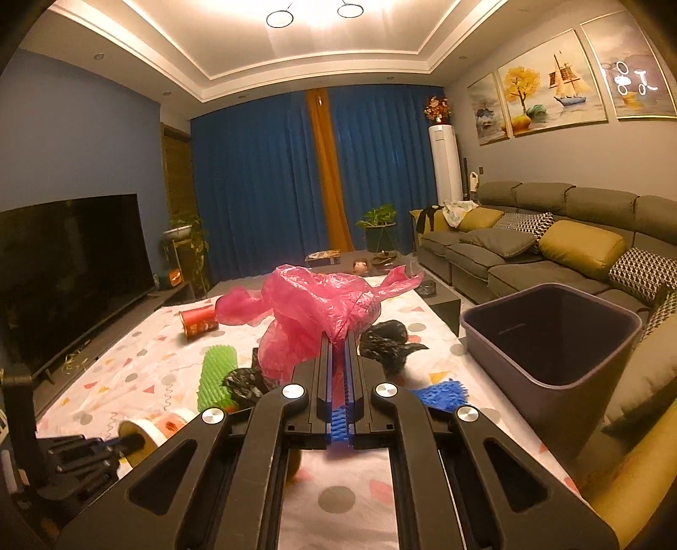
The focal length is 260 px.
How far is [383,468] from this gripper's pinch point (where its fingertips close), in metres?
0.16

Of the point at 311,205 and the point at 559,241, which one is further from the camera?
the point at 311,205

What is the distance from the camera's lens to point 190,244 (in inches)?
85.79

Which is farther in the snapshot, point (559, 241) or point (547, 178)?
point (547, 178)

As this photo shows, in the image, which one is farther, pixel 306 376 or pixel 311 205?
pixel 311 205

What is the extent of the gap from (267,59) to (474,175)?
288.8cm

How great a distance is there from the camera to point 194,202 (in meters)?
3.09

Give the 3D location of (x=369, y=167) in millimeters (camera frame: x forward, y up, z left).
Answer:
(3147, 1408, -422)

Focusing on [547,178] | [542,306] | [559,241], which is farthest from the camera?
[547,178]

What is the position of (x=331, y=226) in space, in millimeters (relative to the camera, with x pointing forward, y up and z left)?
(3303, 642, 66)

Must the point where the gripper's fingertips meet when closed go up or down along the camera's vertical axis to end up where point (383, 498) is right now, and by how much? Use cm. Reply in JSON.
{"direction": "down", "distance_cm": 15.3}

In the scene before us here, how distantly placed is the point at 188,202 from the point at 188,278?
1283mm

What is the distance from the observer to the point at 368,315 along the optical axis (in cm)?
13.3

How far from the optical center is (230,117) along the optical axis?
9.379 ft

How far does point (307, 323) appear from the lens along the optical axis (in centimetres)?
13.2

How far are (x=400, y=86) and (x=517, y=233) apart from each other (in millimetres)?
2683

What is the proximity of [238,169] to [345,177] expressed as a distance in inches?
55.55

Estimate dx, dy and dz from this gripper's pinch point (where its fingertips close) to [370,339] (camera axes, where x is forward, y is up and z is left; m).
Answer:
(0.201, -0.044, -0.042)

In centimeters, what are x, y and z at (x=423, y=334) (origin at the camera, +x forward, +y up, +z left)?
(41.3, -9.5, -14.5)

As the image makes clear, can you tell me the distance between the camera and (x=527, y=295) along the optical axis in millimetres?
365

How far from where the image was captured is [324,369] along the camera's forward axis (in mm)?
94

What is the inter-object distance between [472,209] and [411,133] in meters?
1.47

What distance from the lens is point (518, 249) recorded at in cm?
143.8

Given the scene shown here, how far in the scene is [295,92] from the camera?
2830mm

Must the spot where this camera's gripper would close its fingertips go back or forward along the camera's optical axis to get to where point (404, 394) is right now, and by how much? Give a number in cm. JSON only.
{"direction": "back", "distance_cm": 5.4}

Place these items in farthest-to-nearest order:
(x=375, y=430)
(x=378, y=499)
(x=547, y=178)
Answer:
(x=547, y=178) → (x=378, y=499) → (x=375, y=430)

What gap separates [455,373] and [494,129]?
2.98 meters
